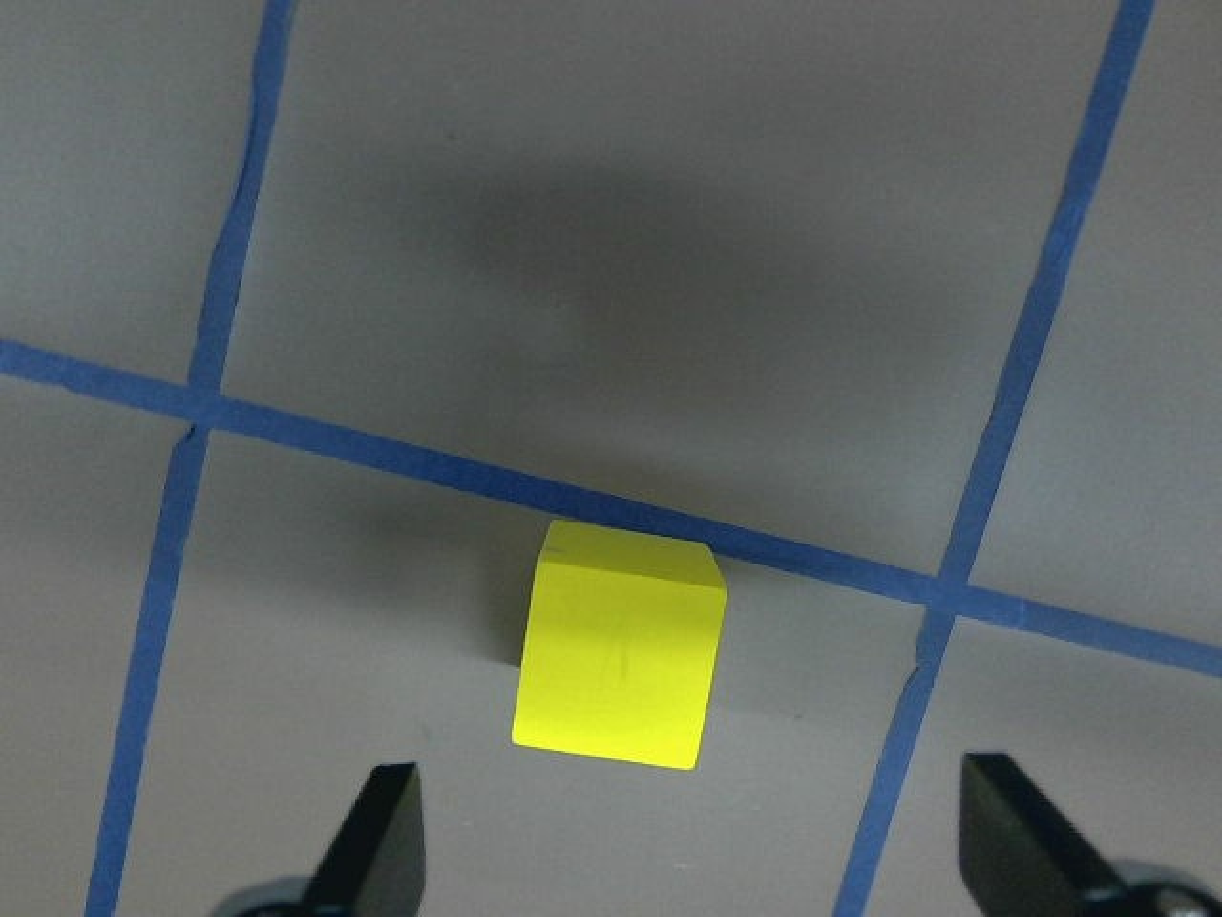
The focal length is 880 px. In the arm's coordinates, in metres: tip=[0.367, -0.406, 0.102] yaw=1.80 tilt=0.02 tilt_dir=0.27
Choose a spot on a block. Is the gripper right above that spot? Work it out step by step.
Block: at (621, 644)
Going straight down, the gripper lands at: (668, 675)
Error right in the image ~ -0.012 m
Error up in the image ~ 0.008 m
Image right, in the arm's axes = (cos(yaw), sin(yaw)) = (cos(1.80), sin(1.80)) = (-0.227, 0.974)
Image up, in the arm's axes = (-sin(yaw), cos(yaw)) = (-0.974, -0.227)
Move = error right * image right + error up * image up = -0.012 * (-0.227, 0.974) + 0.008 * (-0.974, -0.227) = (-0.005, -0.014) m
New position = tip + move = (0.367, -0.406) + (-0.005, -0.014) = (0.362, -0.420) m
Length of the move = sqrt((-0.005)**2 + (-0.014)**2) = 0.015 m
Lined up (within 0.02 m)? 0.015 < 0.02, so yes
